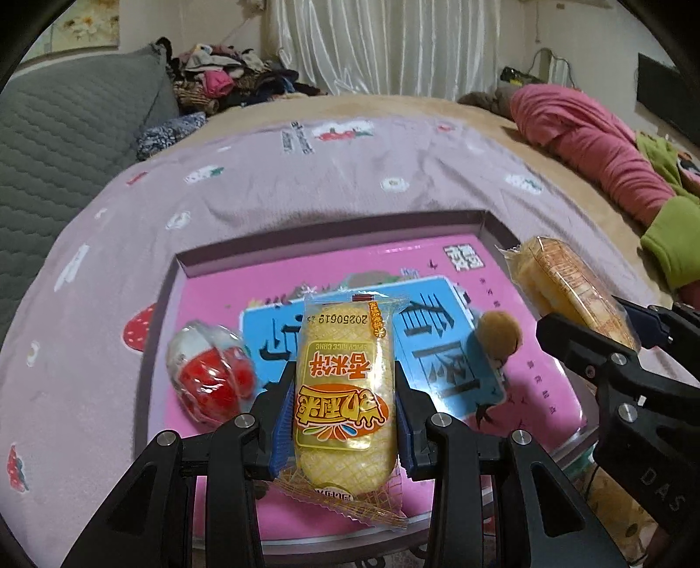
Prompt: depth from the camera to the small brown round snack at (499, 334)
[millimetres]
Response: 153 millimetres

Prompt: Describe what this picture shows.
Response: A black gripper holds a wrapped yellow snack over a pink and blue board with a dark rim, which has a red-and-white wrapped item and a small brown round item on it, while another black gripper on the right holds a second wrapped snack.

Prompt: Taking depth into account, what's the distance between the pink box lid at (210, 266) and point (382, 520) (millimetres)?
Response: 228 millimetres

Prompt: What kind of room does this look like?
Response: A bedroom

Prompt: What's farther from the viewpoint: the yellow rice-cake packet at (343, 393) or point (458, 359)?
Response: Point (458, 359)

